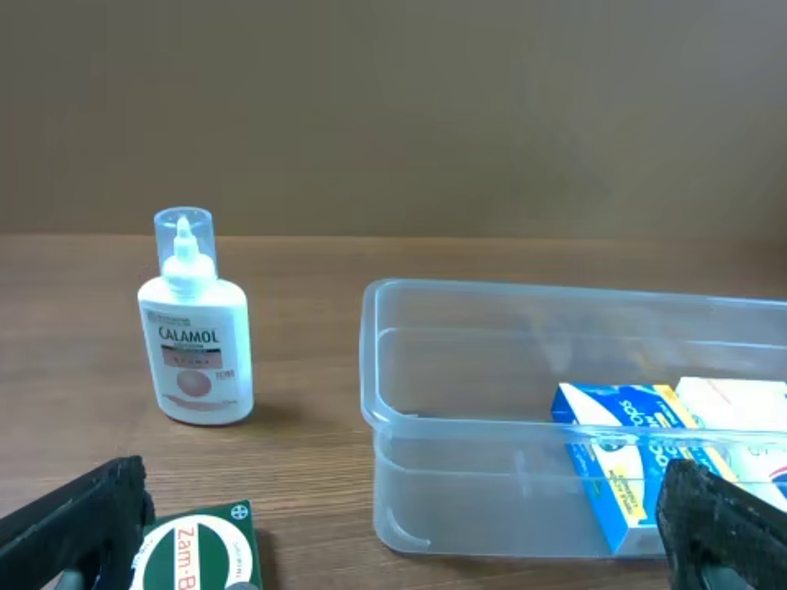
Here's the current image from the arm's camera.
left/right shift for the green Zam-Buk box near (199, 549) - left by 9.2 cm
left/right shift for the white Calamol bottle - left by 11.8 cm
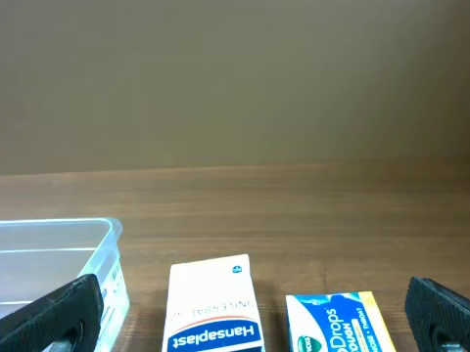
left/right shift for the container near (18, 258) - left by 24.6 cm
left/right shift for the white box near (211, 318) - left by 4.3 cm
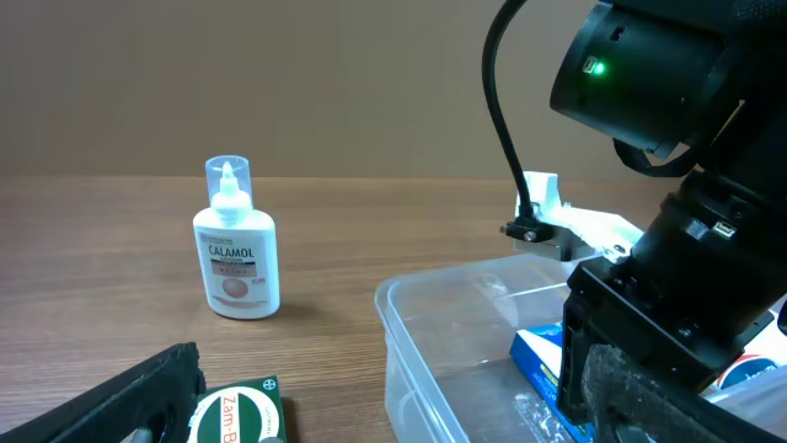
left/right shift for the white Calamol bottle - left by 11.8 cm
left/right shift for the green Zam-Buk box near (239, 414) - left by 9.2 cm
